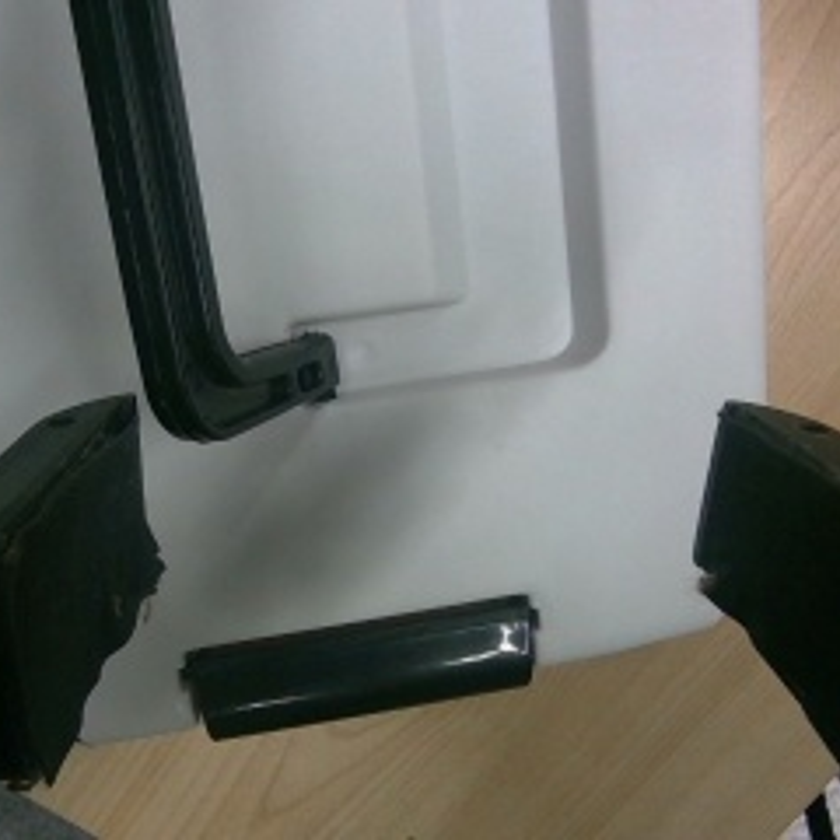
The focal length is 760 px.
What is the true length of the black clip, not its size in pixels?
A. 6.8 cm
B. 4.1 cm
C. 11.1 cm
A

Next: the black clip or the black handle, which is closer to the camera?
A. the black handle
B. the black clip
A

I'd like to know the width of the black clip.
1.8 cm

In three-dimensional space, how far apart are the black handle @ (162, 225) and the black clip @ (365, 666)?
A. 9.4 cm
B. 13.6 cm
A

